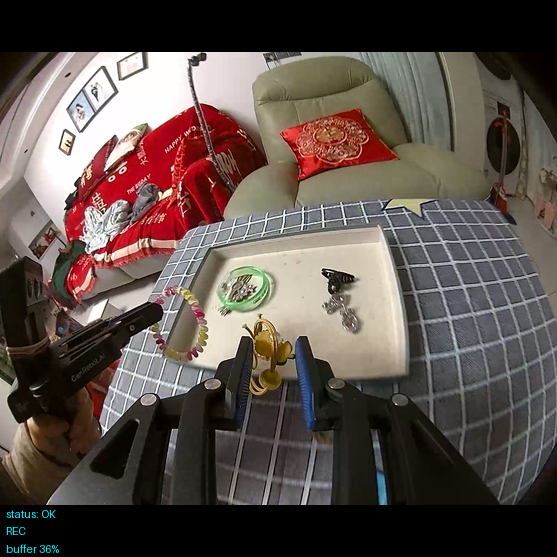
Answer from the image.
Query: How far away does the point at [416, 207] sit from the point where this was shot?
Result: 31.4cm
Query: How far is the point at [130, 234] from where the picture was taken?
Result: 109.6cm
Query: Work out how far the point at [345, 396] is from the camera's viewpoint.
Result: 6.7cm
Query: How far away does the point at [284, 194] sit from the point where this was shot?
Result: 65.4cm
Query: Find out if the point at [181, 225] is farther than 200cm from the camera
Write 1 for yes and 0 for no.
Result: 0
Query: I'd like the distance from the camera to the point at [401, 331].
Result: 18.9cm
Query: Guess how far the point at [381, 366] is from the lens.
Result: 19.3cm
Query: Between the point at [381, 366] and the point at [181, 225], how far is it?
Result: 103.7cm
